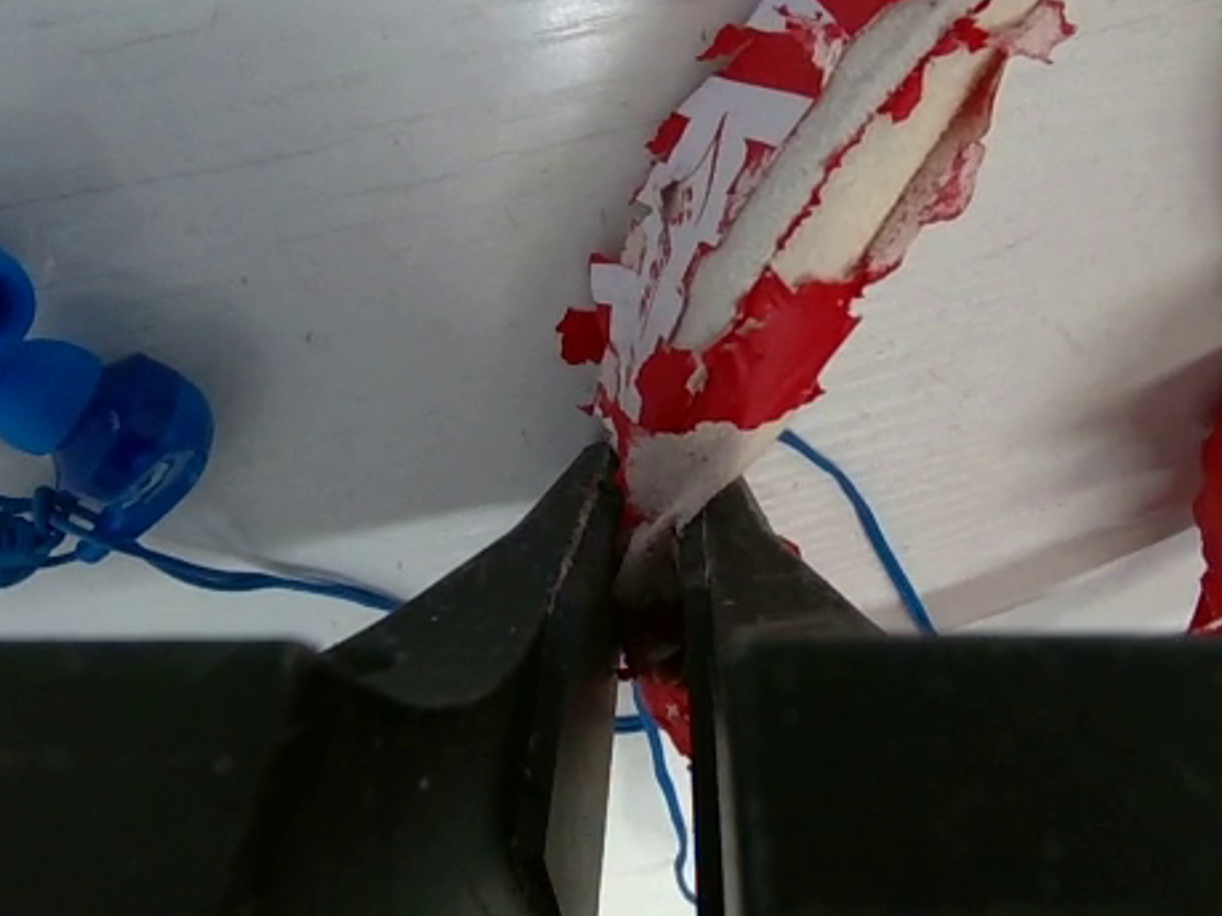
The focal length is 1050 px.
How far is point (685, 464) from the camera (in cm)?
11.2
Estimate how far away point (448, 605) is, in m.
0.089
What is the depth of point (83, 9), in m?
0.094
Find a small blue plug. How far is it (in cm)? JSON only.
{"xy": [25, 384], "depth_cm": 10.4}
